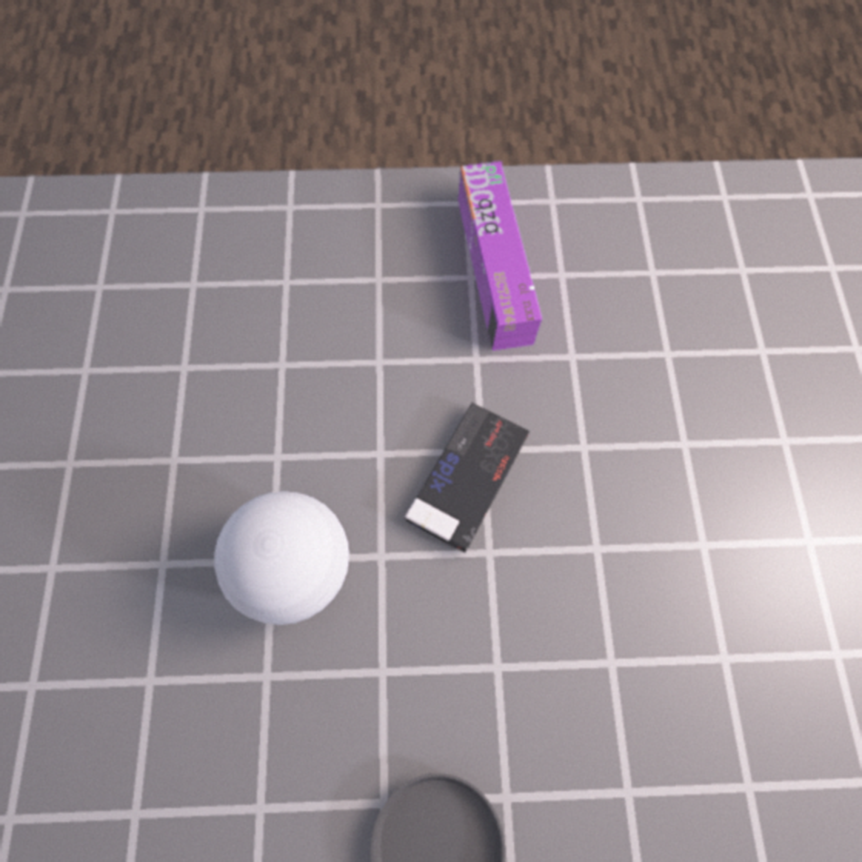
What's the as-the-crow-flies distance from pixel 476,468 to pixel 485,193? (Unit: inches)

6 inches

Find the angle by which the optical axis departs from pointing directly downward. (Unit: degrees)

21 degrees

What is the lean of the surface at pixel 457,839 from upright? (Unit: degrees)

90 degrees

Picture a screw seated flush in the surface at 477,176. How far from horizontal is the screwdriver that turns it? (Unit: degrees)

90 degrees

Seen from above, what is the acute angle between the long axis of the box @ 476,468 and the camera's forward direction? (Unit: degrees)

27 degrees

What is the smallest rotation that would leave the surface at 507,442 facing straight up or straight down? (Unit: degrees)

0 degrees

